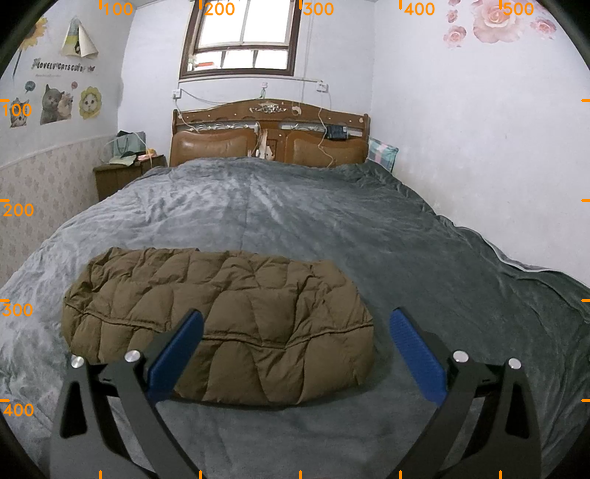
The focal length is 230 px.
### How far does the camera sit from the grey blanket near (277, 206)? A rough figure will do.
around 97 cm

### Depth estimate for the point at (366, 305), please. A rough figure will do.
around 45 cm

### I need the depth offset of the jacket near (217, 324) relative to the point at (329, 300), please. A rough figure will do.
around -6 cm

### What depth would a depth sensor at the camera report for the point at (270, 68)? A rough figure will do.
around 161 cm

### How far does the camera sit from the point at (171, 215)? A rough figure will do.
around 79 cm

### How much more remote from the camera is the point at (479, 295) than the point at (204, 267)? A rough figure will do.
around 10 cm

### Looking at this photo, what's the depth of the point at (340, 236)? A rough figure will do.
around 75 cm

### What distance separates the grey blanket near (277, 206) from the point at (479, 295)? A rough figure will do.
around 84 cm

